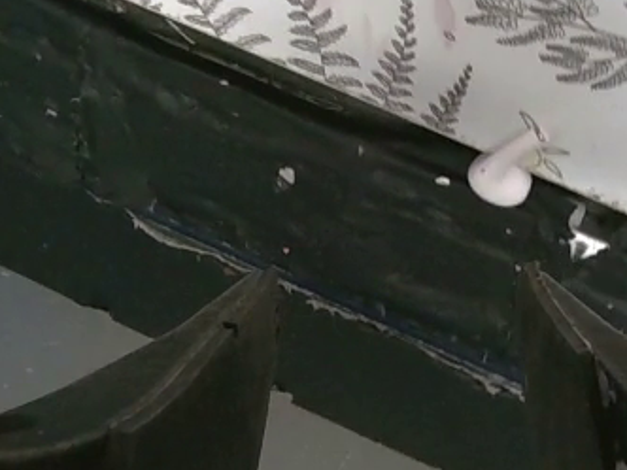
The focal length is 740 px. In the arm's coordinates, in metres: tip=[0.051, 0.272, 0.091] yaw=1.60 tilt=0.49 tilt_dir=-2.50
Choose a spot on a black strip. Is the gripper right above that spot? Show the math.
Black strip: at (180, 151)
Going straight down, the gripper lands at: (479, 143)
Error right in the image ≈ -0.102 m
Error up in the image ≈ -0.016 m
Image right, in the arm's axes = (cos(yaw), sin(yaw)) = (cos(1.60), sin(1.60)) = (-0.029, 1.000)
Image up, in the arm's axes = (-sin(yaw), cos(yaw)) = (-1.000, -0.029)
Move = error right × image right + error up × image up = -0.102 × (-0.029, 1.000) + (-0.016) × (-1.000, -0.029) = (0.019, -0.102) m
Target = tip + move = (0.051, 0.272) + (0.019, -0.102) = (0.070, 0.170) m
Length of the move = √(0.019² + (-0.102)²) = 0.104 m
Lined up (within 0.02 m)? 0.104 ≥ 0.02, so no
